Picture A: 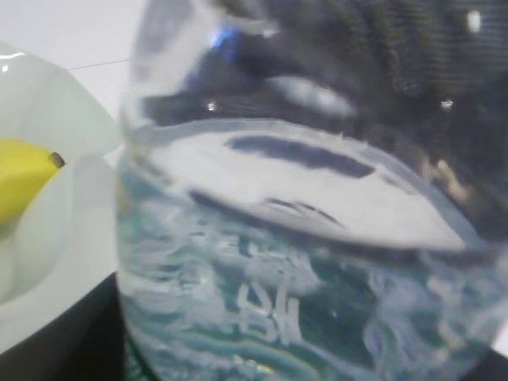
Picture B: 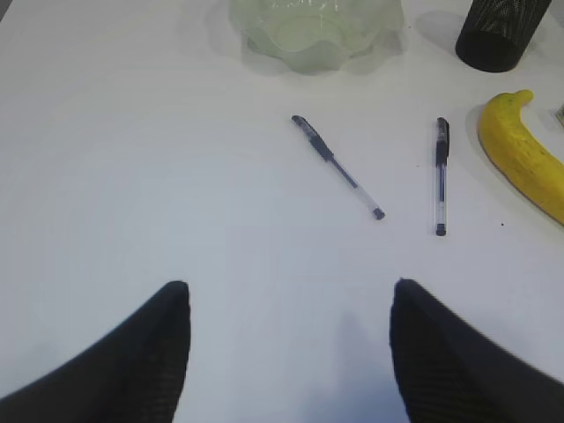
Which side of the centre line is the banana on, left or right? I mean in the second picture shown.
right
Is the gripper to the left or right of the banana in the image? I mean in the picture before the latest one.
right
